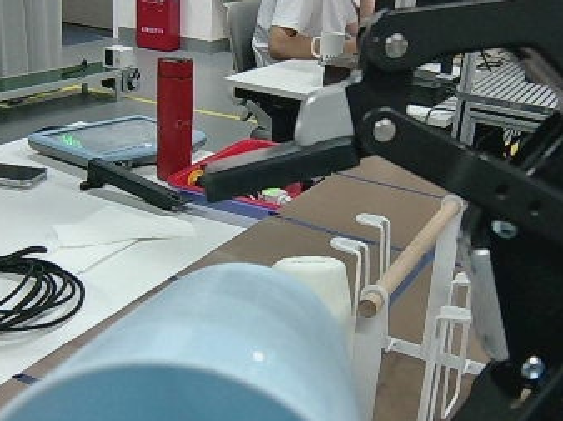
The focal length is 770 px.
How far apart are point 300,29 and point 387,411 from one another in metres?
2.071

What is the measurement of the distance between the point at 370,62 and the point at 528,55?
0.039 meters

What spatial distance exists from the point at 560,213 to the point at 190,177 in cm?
120.1

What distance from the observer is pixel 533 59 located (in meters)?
0.182

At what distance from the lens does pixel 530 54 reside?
180mm

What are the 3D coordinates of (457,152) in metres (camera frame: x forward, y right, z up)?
(0.177, 0.041, 0.013)

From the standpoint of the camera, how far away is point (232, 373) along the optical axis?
5.20 inches

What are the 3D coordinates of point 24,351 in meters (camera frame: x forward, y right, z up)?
(0.874, -0.287, -0.158)

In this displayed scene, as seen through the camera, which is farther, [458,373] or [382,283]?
[458,373]

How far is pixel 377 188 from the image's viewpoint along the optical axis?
1243 mm

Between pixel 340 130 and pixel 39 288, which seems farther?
pixel 39 288

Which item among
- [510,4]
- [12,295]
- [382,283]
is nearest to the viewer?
[510,4]

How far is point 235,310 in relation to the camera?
0.541 ft

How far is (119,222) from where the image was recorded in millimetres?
1218

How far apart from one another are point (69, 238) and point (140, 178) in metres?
0.203

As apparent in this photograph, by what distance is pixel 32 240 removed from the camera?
114.2 cm

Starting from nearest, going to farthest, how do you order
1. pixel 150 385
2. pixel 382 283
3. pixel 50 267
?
pixel 150 385 < pixel 382 283 < pixel 50 267

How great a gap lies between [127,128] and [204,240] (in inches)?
19.53

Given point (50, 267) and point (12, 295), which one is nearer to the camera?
point (12, 295)

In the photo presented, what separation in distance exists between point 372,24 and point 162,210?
1.120m

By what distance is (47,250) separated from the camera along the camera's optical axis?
111.2cm

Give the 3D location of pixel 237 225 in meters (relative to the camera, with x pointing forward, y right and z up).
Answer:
(1.238, -0.070, -0.024)

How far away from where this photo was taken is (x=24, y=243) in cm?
112.9
